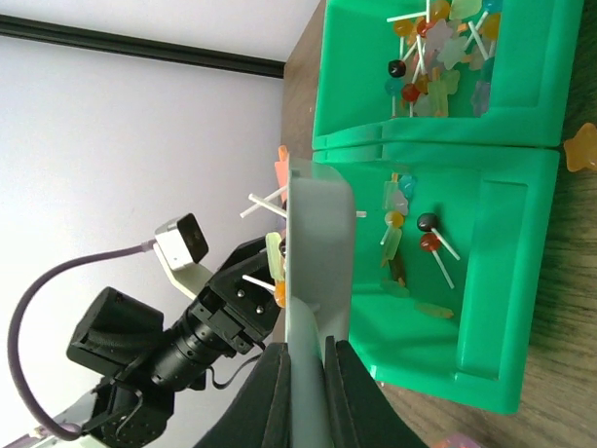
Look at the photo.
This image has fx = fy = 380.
depth of the point at [533, 426]
approximately 19.0 cm
Depth estimate for the point at [388, 313], please.
approximately 26.0 cm
quick q: the point at [535, 348] under 10 cm from the cam? (Y/N)
N
Can you see whether the point at [302, 89] or the point at [384, 93] is farther from the camera?
the point at [302, 89]
Find the depth of the point at [499, 280].
approximately 16.0 cm
What's the distance to the point at [76, 176] from the camera position?
approximately 76.6 cm
